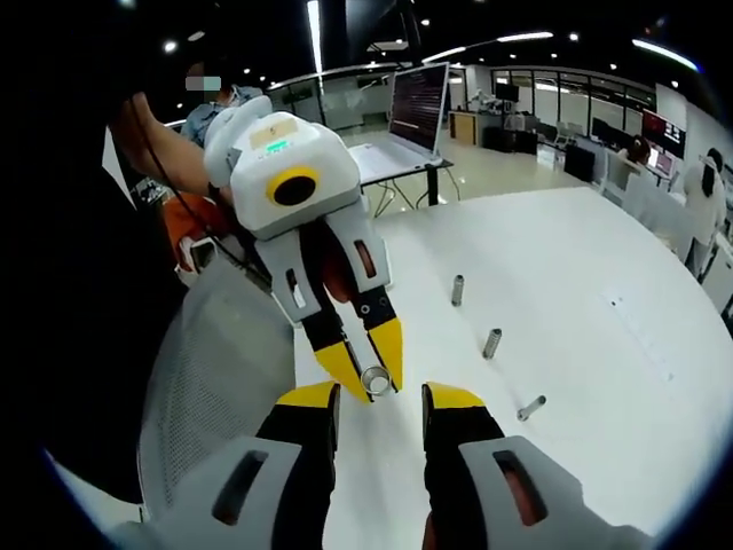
what is distance of the point at (361, 131) to the camera
502.7 cm
Can you measure the point at (518, 95) to the point at (330, 227)?
571.6 cm
Which is nearer to us in this shot, the point at (498, 221) or the point at (175, 348)?
the point at (175, 348)
What distance is the point at (386, 275) from the camera at?
15.2 cm
What's the distance to the point at (518, 95) from the camera position?
325.9 cm
distance from camera to the point at (548, 406)?
22.1 cm
How far off is the point at (330, 227) from whoever took this picture?
15.3 cm
